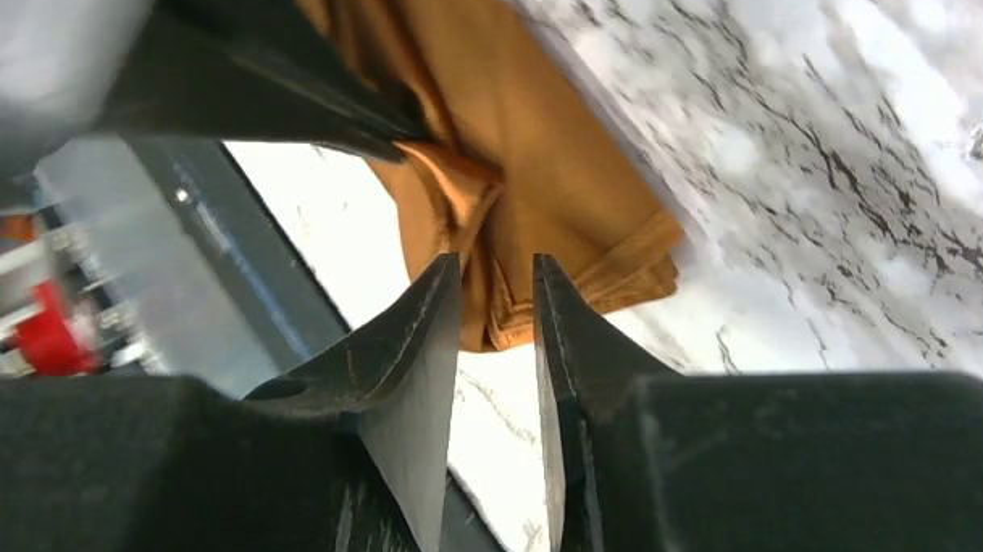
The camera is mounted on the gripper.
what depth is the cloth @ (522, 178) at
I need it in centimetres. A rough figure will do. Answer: 17
